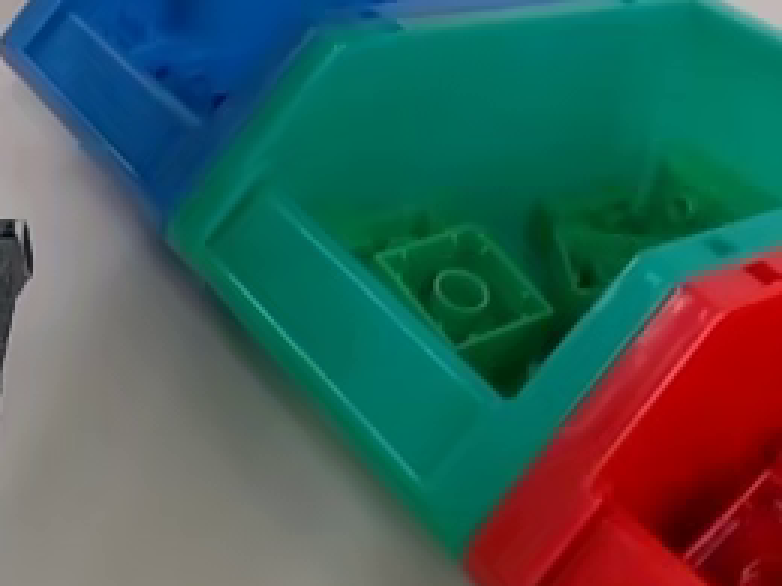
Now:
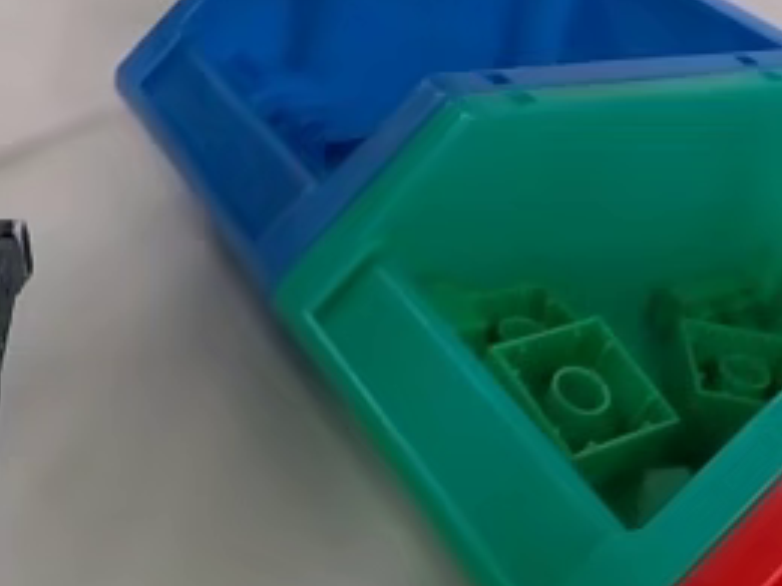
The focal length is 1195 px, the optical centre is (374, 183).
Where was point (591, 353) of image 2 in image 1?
[469, 257]
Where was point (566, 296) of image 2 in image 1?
[448, 216]
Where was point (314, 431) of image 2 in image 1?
[215, 355]
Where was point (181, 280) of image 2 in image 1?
[78, 231]
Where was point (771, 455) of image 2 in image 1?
[627, 314]
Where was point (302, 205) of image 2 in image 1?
[188, 144]
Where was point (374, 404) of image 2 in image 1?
[267, 316]
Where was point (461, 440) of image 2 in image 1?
[350, 339]
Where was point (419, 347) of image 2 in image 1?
[306, 260]
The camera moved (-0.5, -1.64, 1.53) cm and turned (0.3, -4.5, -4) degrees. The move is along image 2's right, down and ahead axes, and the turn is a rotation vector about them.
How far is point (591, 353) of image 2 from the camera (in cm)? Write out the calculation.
In image 1: (469, 257)
Lens distortion: small
Corrected for the turn = (469, 257) rotated by (-0.3, 4.5, 4) degrees = (559, 274)
Parallax in y = 274 - 353 = -79 px
Pixels from centre = 274 - 183 = 91 px
Depth = (focal length × move down - pixels from centre × move ahead) / parallax = (1195 × (-1.64) - 91 × 1.53) / (-79) = (-1959.8 - 139.23) / (-79) = -2099.03 / (-79) = 26.6 cm
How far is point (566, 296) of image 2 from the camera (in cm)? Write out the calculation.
In image 1: (448, 216)
Lens distortion: small
Corrected for the turn = (448, 216) rotated by (-0.3, 4.5, 4) degrees = (540, 231)
Parallax in y = 231 - 296 = -65 px
Pixels from centre = 231 - 183 = 48 px
Depth = (focal length × move down - pixels from centre × move ahead) / parallax = (1195 × (-1.64) - 48 × 1.53) / (-65) = (-1959.8 - 73.44) / (-65) = -2033.24 / (-65) = 31.3 cm
